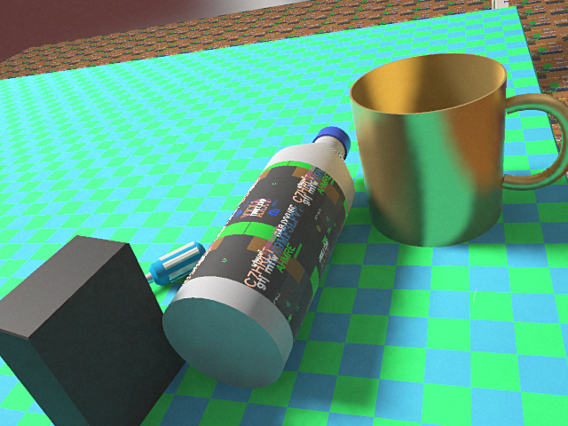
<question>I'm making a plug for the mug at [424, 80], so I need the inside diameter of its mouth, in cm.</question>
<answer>Approximately 9.3 centimeters.</answer>
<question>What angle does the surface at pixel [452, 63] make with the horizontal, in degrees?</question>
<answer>Approximately 90°.</answer>
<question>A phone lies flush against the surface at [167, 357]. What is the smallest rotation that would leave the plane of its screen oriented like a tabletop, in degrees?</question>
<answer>Approximately 90°.</answer>
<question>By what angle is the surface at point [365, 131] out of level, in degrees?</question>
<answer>Approximately 89°.</answer>
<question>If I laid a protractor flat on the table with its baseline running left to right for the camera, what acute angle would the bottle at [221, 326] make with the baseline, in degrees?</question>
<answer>Approximately 70°.</answer>
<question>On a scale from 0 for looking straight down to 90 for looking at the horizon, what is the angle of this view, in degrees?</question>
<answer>Approximately 57°.</answer>
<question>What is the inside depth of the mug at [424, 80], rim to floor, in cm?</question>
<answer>Approximately 9.3 centimeters.</answer>
